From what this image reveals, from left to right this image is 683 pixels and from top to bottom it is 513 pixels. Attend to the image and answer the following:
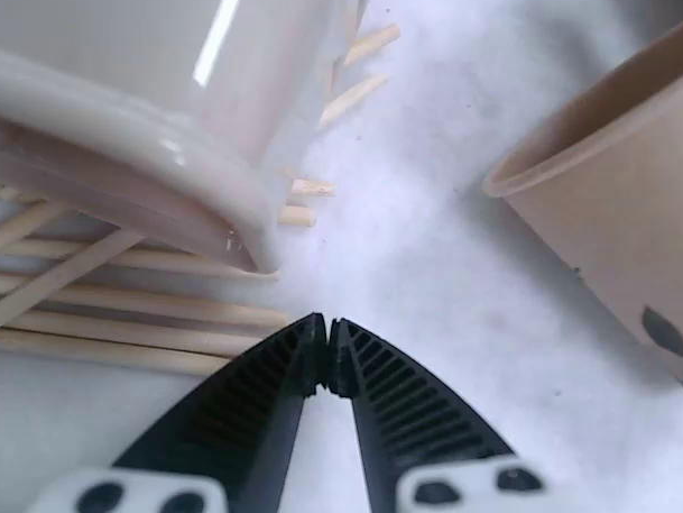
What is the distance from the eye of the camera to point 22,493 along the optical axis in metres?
0.141

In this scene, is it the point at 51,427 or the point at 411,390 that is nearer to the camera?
the point at 411,390

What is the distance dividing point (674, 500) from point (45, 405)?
19.2 cm

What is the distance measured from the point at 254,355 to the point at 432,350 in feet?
0.213

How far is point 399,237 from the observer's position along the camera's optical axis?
0.159m

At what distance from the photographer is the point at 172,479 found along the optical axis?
0.076 m

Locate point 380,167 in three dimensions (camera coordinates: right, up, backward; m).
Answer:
(0.012, 0.028, -0.160)

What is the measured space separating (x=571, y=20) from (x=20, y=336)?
0.195 m

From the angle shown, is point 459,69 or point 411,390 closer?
point 411,390

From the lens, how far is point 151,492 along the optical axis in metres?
0.074

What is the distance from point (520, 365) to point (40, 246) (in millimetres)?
145

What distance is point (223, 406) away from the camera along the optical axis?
9.8 cm

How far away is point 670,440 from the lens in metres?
0.159

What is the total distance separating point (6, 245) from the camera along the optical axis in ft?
0.465

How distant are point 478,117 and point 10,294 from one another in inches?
5.76

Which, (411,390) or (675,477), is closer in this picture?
(411,390)

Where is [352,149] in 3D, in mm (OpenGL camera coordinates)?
(4, 34, -160)

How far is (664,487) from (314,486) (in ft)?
0.364

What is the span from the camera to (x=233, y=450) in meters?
0.087

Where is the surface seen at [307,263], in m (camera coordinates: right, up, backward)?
(-0.010, -0.002, -0.156)

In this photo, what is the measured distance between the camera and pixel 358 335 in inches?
4.86
